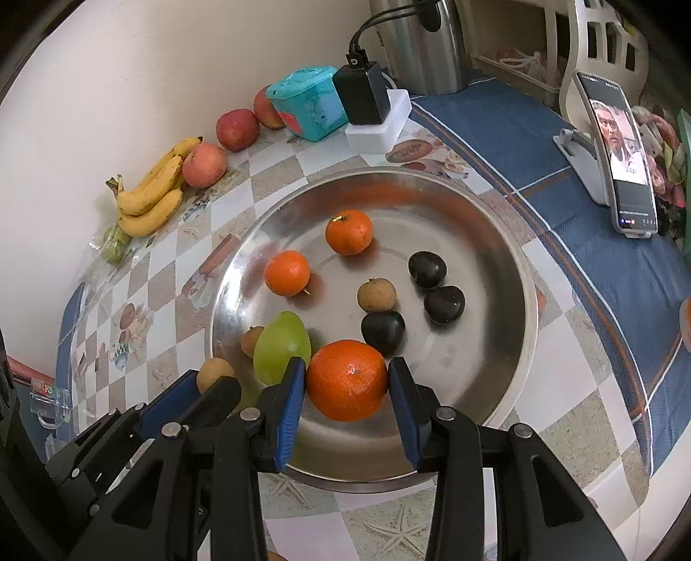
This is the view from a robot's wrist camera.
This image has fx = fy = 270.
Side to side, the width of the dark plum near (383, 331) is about 27 mm.
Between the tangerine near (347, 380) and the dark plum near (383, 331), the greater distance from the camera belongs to the dark plum.
